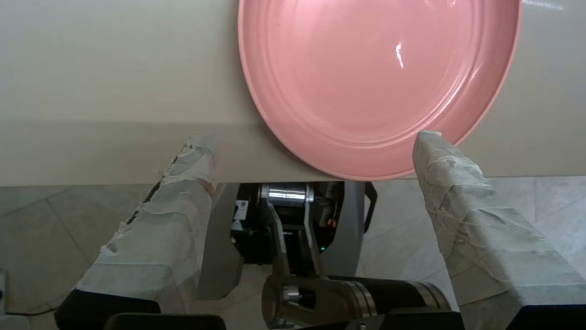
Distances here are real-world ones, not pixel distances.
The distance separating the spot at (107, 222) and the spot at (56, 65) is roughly 106 cm.
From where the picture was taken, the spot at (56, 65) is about 20 cm away.
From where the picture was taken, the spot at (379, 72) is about 26 cm away.
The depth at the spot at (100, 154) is 22 cm.
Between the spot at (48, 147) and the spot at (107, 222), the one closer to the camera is the spot at (48, 147).
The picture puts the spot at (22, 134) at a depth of 21 cm.
